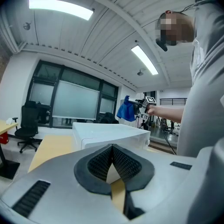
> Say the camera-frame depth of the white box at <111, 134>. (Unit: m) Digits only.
0.284
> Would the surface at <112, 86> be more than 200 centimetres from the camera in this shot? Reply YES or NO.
YES
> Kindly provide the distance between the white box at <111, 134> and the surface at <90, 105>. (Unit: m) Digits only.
2.634
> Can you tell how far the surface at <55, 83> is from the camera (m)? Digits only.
1.755
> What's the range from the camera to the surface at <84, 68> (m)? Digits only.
2.136
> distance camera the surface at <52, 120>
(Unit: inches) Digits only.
73.1
